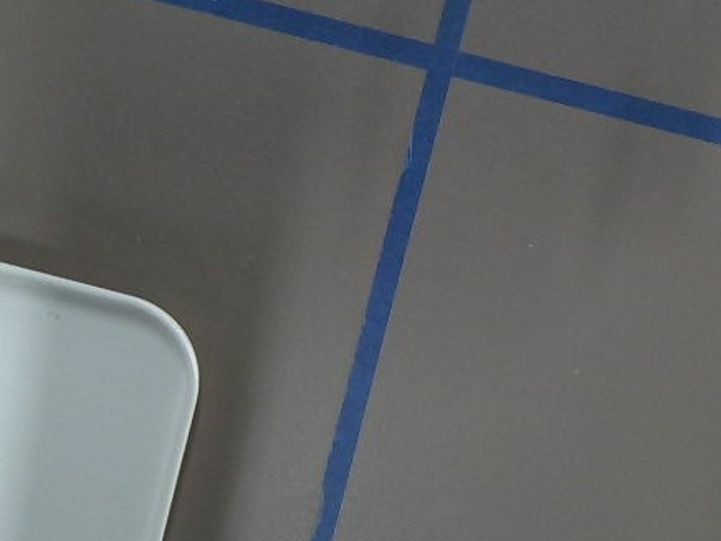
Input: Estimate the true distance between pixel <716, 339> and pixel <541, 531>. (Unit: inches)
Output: 4.3 in
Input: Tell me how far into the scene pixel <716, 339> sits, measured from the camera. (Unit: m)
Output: 0.309 m
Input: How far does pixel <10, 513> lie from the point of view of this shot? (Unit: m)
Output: 0.317 m
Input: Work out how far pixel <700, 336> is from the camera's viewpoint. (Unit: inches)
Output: 12.2 in
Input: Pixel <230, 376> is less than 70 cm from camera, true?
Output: yes
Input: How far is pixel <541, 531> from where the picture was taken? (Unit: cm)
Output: 31.8 cm
